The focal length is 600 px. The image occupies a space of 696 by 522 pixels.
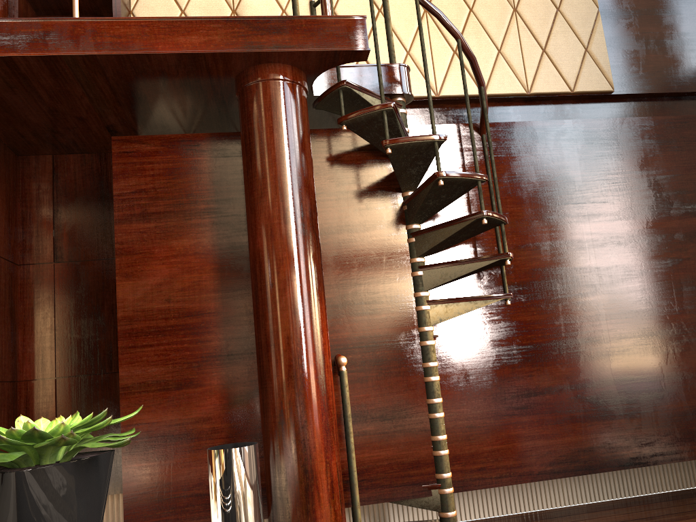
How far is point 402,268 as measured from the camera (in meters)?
2.92

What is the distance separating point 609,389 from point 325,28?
7.09 feet

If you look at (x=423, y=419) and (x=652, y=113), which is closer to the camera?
(x=423, y=419)

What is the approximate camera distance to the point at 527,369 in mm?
2909

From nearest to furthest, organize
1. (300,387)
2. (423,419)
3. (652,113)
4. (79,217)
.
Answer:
(300,387)
(423,419)
(79,217)
(652,113)

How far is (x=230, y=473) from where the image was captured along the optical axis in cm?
110

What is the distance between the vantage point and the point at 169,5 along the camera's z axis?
3.60 meters

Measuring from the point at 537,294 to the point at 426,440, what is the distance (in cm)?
90

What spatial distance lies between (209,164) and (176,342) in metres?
0.85

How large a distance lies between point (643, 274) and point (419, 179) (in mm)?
1273

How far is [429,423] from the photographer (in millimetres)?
2794

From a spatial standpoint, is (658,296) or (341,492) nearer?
(341,492)

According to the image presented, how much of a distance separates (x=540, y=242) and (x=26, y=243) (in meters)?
2.69

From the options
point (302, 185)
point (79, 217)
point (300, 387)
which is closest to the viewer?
point (300, 387)

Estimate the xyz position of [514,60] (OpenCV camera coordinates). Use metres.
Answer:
(1.07, -1.29, 3.86)

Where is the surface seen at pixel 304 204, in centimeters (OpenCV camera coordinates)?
(-18, -24, 254)

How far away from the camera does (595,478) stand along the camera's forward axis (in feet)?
11.3

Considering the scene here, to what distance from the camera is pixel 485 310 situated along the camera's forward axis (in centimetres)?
294

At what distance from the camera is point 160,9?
11.8 feet

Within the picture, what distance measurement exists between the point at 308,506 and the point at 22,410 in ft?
5.58

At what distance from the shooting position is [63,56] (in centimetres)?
238

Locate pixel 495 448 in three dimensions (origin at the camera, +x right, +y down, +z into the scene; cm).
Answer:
(69, 88, 281)

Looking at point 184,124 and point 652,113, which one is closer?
point 184,124
